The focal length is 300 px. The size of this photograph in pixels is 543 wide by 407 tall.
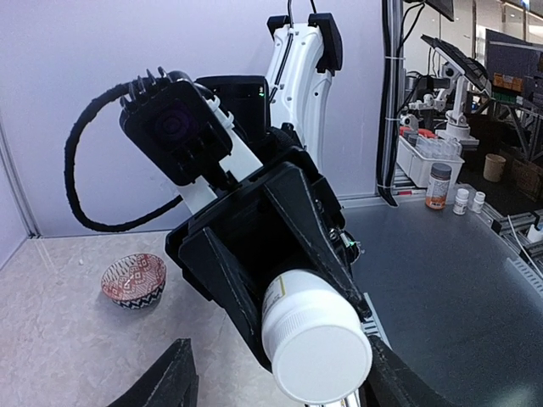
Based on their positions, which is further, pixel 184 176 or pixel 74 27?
pixel 74 27

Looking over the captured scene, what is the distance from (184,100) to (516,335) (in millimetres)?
535

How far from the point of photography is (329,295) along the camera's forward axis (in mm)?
89

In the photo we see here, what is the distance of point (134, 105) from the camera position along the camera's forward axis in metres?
0.107

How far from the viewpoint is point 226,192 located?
17.2cm

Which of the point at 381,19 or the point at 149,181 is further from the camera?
the point at 149,181

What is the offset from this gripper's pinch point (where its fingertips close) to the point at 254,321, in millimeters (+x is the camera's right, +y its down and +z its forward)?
(-8, -6, 14)

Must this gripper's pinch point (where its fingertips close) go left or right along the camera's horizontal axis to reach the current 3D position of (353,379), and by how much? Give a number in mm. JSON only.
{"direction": "right", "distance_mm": 21}

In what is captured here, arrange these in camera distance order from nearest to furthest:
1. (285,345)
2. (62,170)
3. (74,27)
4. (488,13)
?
(285,345)
(74,27)
(62,170)
(488,13)

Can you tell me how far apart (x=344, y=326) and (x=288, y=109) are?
0.278 meters

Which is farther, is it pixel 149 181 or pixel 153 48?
pixel 149 181

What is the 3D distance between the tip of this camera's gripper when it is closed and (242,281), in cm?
4.6

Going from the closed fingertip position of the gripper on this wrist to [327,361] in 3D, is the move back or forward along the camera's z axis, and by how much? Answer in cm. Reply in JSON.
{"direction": "back", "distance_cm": 2.3}

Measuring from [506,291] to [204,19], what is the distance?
2.608 ft

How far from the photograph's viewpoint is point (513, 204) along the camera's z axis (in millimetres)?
2141

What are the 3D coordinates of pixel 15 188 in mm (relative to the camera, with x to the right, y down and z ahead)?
(-732, -44, 633)

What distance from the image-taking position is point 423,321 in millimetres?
395

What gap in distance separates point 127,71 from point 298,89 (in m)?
0.452

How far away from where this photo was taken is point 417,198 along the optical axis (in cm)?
73.0

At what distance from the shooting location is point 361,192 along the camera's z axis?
2.500 feet

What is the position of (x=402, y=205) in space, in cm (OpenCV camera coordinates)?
(32.5, 0.4, 70.4)

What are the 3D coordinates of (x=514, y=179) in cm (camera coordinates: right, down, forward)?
(258.4, -26.3, 246.8)

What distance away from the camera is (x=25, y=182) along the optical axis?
654 millimetres

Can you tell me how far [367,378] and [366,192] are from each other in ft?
2.373

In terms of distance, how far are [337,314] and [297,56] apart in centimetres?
33.5

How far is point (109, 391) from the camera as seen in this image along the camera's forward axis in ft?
1.024

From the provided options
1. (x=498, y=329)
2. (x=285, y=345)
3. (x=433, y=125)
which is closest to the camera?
(x=285, y=345)
